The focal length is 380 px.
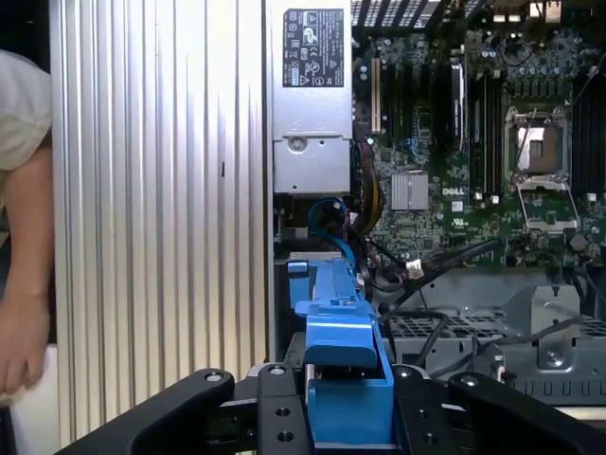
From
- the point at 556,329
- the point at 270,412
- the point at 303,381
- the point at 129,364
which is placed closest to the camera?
the point at 270,412

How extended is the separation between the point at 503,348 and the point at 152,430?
15.08 inches

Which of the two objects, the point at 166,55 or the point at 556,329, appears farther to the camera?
the point at 166,55

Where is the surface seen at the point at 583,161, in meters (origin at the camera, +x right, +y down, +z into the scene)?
(0.336, -0.084, 0.443)

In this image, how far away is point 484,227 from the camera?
45.3 cm

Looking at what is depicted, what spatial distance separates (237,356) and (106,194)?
266 mm

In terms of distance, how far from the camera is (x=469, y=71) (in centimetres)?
43.4

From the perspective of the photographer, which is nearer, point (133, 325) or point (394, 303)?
point (394, 303)

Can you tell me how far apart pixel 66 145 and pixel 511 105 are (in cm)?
55.7

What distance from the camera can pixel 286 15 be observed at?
0.992ft

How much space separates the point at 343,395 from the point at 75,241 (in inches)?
18.97

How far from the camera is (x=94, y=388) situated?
1.585 ft

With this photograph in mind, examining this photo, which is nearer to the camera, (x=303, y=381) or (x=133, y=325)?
(x=303, y=381)

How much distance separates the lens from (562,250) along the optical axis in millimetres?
452

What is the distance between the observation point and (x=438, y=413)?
0.092m

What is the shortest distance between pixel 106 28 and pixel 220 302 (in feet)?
1.232

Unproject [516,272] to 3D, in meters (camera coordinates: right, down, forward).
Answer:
(0.267, 0.051, 0.466)

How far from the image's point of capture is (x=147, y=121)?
1.543ft

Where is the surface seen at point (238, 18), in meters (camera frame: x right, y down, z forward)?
(-0.083, -0.269, 0.469)

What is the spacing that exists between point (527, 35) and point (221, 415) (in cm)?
52.3

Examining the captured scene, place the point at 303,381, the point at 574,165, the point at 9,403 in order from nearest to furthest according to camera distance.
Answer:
the point at 303,381 → the point at 574,165 → the point at 9,403

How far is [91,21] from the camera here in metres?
0.468

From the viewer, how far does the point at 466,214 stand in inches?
17.81
